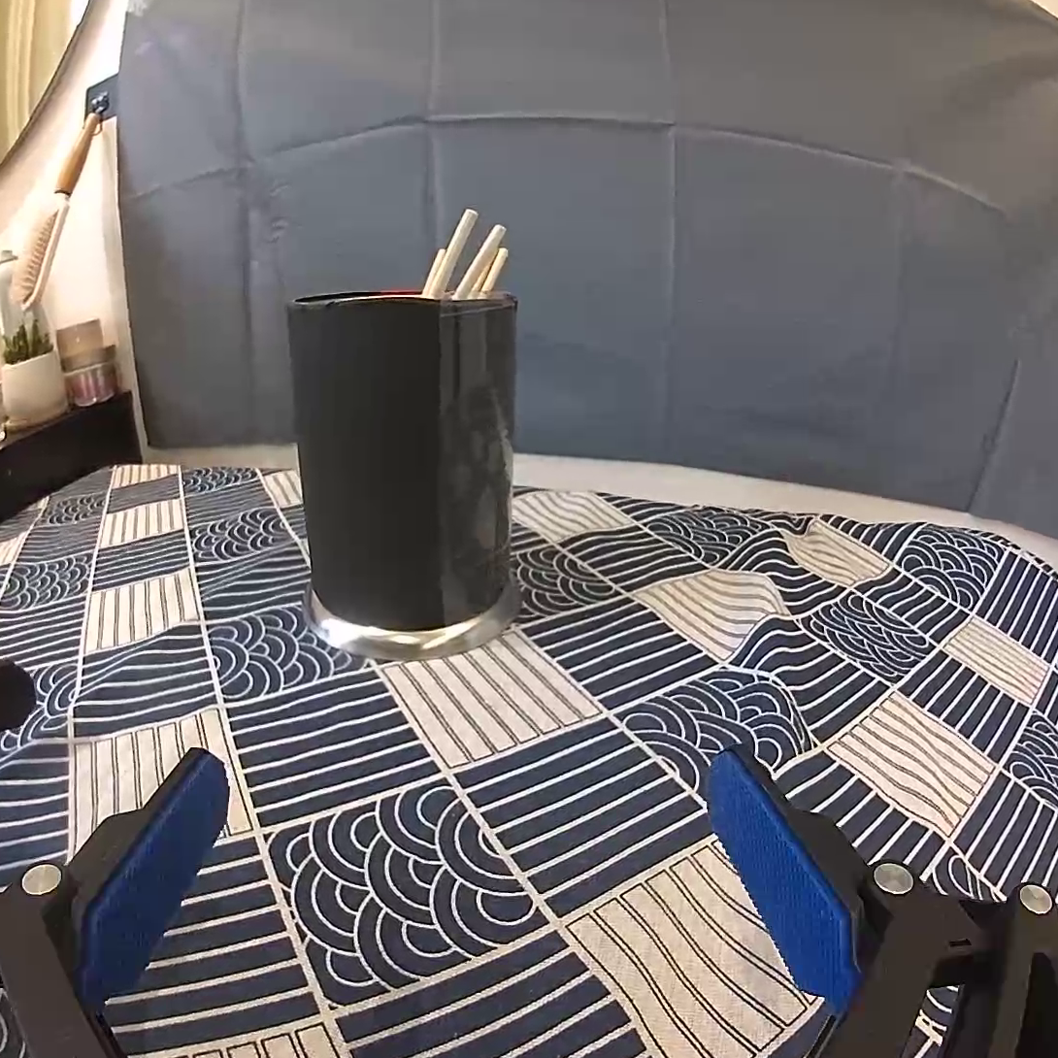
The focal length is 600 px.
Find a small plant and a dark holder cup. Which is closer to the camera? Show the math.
Small plant: at (26, 341), depth ≈ 49.0 cm
Dark holder cup: at (404, 384), depth ≈ 22.5 cm
Comparison: 22.5 < 49.0
Closer: dark holder cup
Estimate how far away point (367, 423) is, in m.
0.23
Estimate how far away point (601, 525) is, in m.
0.41
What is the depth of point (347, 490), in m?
0.25
